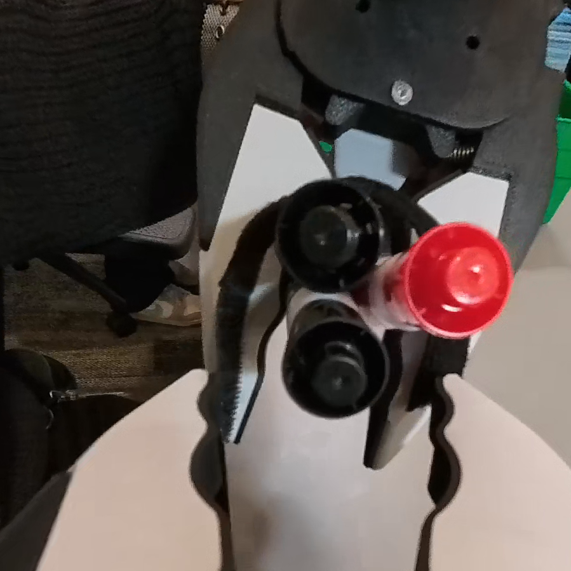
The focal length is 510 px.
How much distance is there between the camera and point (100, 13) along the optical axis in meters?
0.25

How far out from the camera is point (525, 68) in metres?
0.15

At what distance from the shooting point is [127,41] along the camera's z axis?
24.6 cm

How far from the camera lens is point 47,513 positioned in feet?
0.26

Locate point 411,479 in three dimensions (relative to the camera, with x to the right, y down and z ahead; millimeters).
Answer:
(72, 113, 268)

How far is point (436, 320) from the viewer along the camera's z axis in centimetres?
8.3

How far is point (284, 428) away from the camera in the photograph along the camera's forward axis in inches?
11.56

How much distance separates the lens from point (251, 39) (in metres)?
0.15

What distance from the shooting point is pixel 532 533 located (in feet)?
0.23

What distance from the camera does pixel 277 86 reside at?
6.04 inches
